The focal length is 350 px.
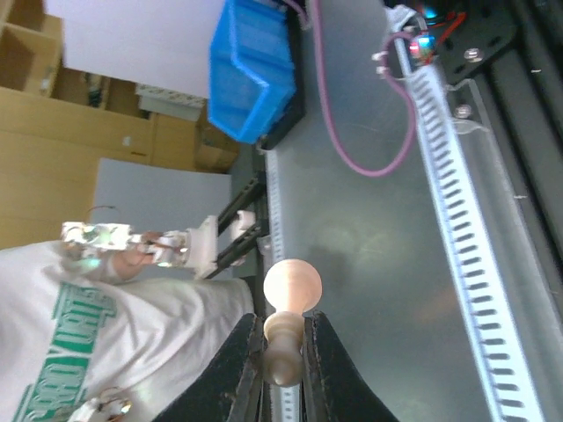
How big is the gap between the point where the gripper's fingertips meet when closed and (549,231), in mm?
254

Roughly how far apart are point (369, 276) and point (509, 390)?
7.08 inches

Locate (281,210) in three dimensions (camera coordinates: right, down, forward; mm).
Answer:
(-2, 0, 650)

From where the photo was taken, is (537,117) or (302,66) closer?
(537,117)

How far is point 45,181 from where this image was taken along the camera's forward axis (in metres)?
2.288

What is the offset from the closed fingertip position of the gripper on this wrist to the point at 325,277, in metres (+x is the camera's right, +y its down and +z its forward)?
(0.061, 0.063, 0.402)

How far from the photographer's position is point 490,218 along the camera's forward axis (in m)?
0.290

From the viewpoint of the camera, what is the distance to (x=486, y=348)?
280mm

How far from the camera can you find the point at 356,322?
426 mm

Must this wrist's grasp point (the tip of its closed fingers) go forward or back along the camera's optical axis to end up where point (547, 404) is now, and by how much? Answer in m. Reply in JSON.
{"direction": "forward", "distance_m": 0.145}

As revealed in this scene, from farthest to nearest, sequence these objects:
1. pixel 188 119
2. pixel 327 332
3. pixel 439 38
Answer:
pixel 188 119
pixel 439 38
pixel 327 332

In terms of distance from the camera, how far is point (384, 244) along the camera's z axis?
39.9 cm

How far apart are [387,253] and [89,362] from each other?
1.949ft

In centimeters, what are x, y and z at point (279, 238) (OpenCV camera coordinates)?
(-0.5, 5.3, 64.4)

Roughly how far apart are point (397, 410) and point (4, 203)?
101.56 inches

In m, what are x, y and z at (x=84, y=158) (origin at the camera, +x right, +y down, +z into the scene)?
(-1.426, -0.375, 2.474)

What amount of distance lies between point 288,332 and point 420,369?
12.14 inches

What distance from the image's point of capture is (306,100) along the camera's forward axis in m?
0.614

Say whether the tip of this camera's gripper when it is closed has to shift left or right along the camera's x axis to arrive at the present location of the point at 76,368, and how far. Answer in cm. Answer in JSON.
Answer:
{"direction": "left", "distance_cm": 38.0}

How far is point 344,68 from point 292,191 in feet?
0.722

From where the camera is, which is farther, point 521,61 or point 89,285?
point 89,285

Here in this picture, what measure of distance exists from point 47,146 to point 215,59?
87.08 inches

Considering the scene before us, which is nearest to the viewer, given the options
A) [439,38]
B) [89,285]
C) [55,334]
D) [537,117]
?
[537,117]

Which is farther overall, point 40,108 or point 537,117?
point 40,108

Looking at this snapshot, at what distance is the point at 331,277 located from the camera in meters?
0.485

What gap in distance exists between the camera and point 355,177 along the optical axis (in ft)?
1.518

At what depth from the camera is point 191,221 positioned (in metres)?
2.701
